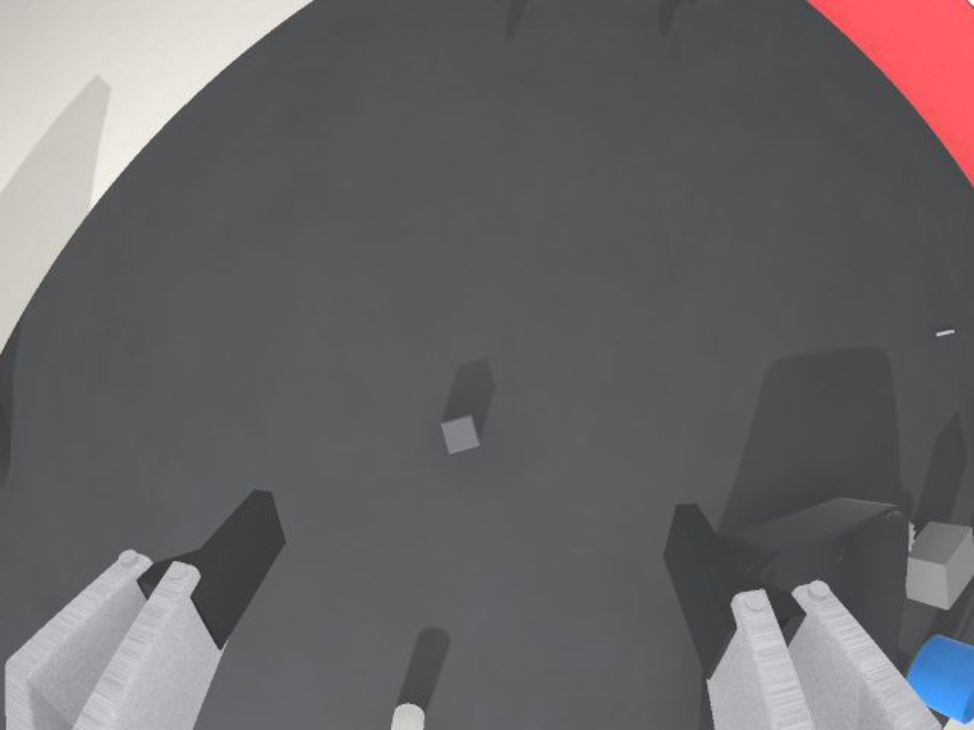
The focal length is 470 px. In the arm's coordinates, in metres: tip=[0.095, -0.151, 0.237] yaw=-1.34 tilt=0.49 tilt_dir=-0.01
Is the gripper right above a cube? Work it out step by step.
Cube: pixel (460, 434)
Going straight down, the gripper lands at: (458, 472)
Gap right in the picture ≈ 0.000 m
Gap up in the picture ≈ 0.022 m
Picture right, in the arm's axes = (cos(yaw), sin(yaw)) = (cos(-1.34), sin(-1.34)) = (0.229, -0.973)
Picture up, in the arm's axes = (-sin(yaw), cos(yaw)) = (0.973, 0.229)
Move = gap right × picture right + gap up × picture up = 0.000 × (0.229, -0.973) + 0.022 × (0.973, 0.229) = (0.021, 0.005) m
Goal = tip + move = (0.095, -0.151) + (0.021, 0.005) = (0.116, -0.146) m
Distance to move = √(0.021² + 0.005²) = 0.022 m
Lined up (within 0.02 m)? 0.022 ≥ 0.02, so no
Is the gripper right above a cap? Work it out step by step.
Cap: pixel (408, 718)
Going straight down, the gripper lands at: (458, 472)
Gap right in the picture ≈ -0.028 m
Gap up in the picture ≈ -0.152 m
Picture right, in the arm's axes = (cos(yaw), sin(yaw)) = (cos(-1.34), sin(-1.34)) = (0.229, -0.973)
Picture up, in the arm's axes = (-sin(yaw), cos(yaw)) = (0.973, 0.229)
Move = gap right × picture right + gap up × picture up = -0.028 × (0.229, -0.973) + (-0.152) × (0.973, 0.229) = (-0.154, -0.008) m
Goal = tip + move = (0.095, -0.151) + (-0.154, -0.008) = (-0.059, -0.159) m
Distance to move = √((-0.154)² + (-0.008)²) = 0.154 m
Lined up (within 0.02 m)? 0.154 ≥ 0.02, so no
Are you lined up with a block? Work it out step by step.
Block: pixel (939, 564)
Going straight down, the gripper lands at: (458, 472)
Gap right in the picture ≈ 0.376 m
Gap up in the picture ≈ -0.097 m
Picture right, in the arm's axes = (cos(yaw), sin(yaw)) = (cos(-1.34), sin(-1.34)) = (0.229, -0.973)
Picture up, in the arm's axes = (-sin(yaw), cos(yaw)) = (0.973, 0.229)
Move = gap right × picture right + gap up × picture up = 0.376 × (0.229, -0.973) + (-0.097) × (0.973, 0.229) = (-0.008, -0.388) m
Goal = tip + move = (0.095, -0.151) + (-0.008, -0.388) = (0.087, -0.539) m
Distance to move = √((-0.008)² + (-0.388)²) = 0.388 m
Lined up (within 0.02 m)? 0.388 ≥ 0.02, so no
